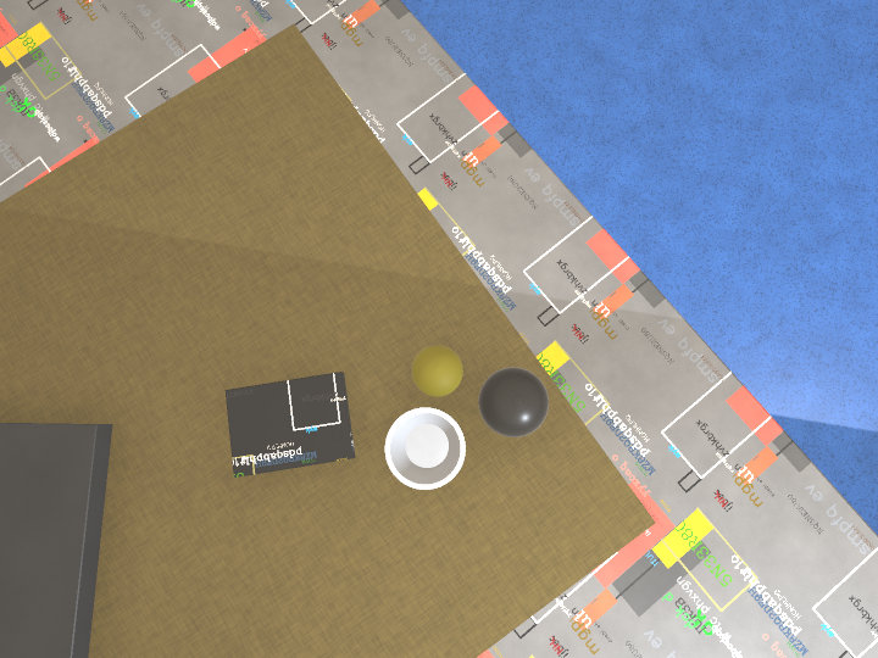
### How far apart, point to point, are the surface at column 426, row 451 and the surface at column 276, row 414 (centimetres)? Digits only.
12.9

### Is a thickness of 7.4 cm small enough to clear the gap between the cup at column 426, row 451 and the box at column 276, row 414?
no

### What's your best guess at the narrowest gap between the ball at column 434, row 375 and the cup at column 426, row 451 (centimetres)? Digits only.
1.5

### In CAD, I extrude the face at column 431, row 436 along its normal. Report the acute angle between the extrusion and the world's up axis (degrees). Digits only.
0

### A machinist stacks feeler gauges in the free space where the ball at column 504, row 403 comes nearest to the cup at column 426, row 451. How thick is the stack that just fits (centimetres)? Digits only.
2.4

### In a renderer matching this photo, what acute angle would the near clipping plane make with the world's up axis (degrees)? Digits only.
81

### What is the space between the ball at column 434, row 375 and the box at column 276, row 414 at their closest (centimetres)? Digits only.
5.9

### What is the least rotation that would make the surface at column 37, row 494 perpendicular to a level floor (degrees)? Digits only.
90

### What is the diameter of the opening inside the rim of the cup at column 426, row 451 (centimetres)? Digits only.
5.2

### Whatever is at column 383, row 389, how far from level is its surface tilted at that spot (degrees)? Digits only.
0

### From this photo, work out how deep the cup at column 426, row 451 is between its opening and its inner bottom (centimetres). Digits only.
6.2

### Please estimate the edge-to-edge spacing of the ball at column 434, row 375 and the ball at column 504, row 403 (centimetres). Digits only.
1.8

